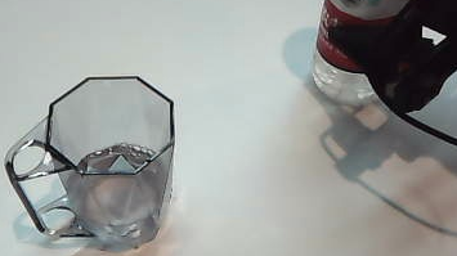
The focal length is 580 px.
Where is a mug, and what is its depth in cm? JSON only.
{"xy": [106, 137], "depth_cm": 41.5}
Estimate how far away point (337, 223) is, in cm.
42.8
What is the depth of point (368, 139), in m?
0.468
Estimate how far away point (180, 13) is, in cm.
55.3
